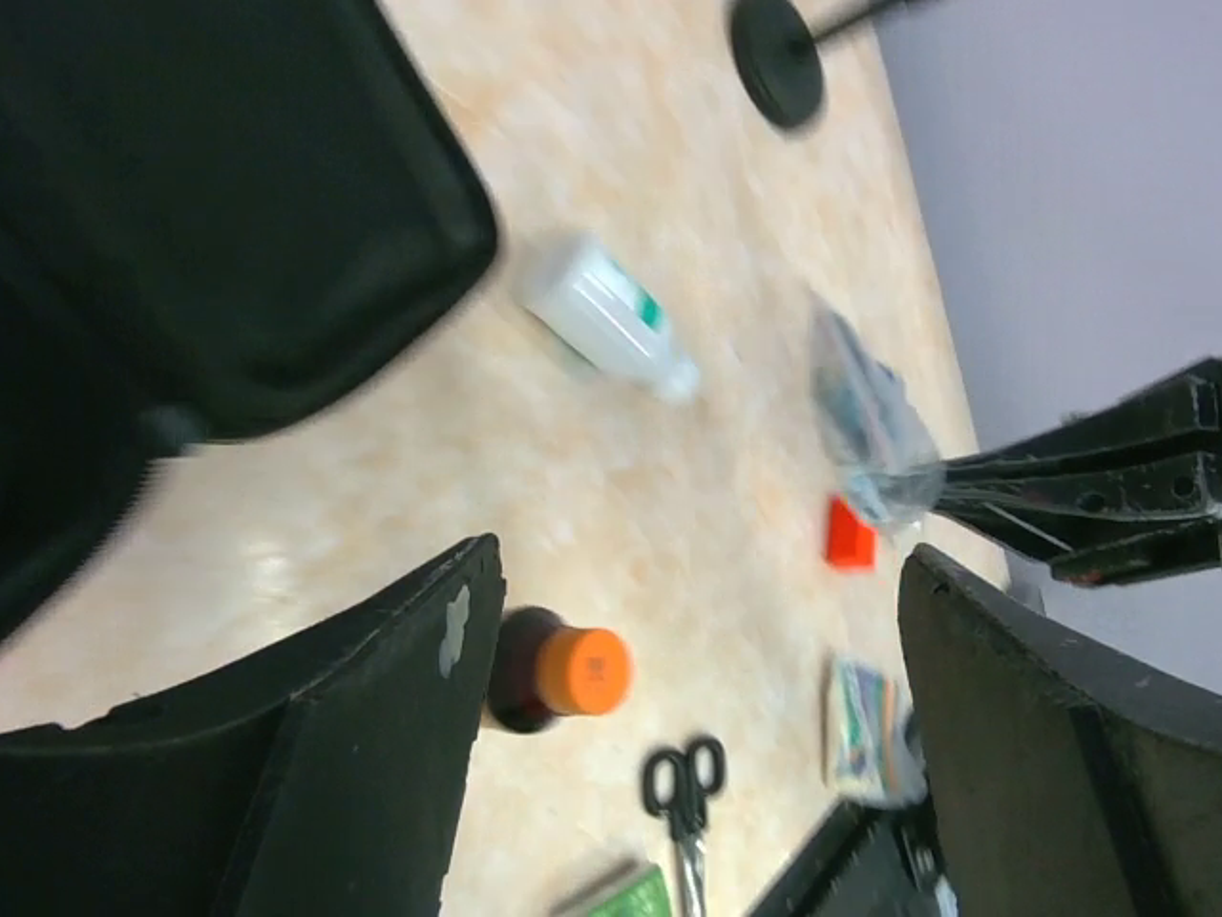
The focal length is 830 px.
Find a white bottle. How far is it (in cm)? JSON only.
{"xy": [587, 297], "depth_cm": 37.8}
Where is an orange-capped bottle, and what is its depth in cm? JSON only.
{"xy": [558, 677], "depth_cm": 26.6}
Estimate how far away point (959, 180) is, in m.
0.836
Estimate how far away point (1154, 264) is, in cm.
75.8
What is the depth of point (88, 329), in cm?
18.4
